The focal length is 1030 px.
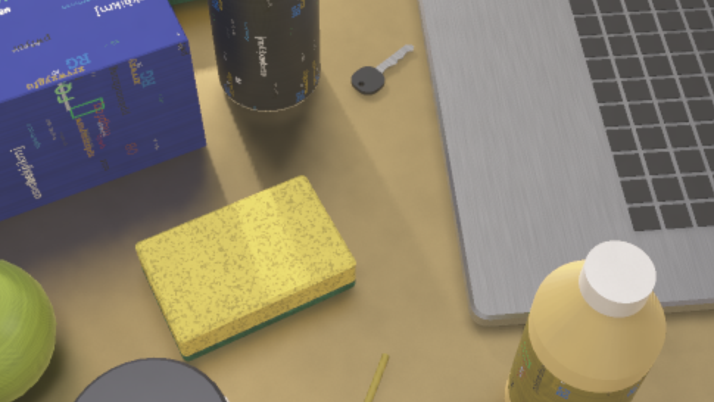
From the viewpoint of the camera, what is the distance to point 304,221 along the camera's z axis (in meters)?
0.581

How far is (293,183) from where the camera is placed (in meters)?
0.595

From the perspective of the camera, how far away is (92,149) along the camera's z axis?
0.595m

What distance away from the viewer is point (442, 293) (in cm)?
58.8

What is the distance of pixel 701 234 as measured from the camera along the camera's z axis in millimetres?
597

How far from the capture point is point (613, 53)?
0.671m

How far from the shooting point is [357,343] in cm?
57.0

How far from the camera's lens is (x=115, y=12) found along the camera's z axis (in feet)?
1.866

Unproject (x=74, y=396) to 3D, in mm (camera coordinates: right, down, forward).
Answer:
(-149, 103, 552)

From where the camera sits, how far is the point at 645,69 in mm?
665
